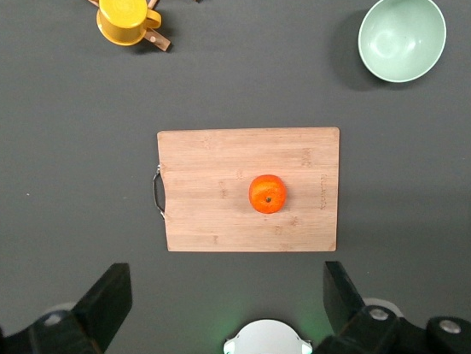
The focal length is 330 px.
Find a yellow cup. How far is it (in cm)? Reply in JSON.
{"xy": [124, 14], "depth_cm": 47.7}
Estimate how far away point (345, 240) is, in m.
0.65
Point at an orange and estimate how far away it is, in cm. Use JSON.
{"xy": [268, 189], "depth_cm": 56.4}
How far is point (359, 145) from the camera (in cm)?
60.6
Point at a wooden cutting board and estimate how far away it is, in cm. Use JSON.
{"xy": [209, 167], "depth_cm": 61.7}
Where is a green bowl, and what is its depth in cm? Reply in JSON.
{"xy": [403, 30], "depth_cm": 54.8}
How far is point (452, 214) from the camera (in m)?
0.62
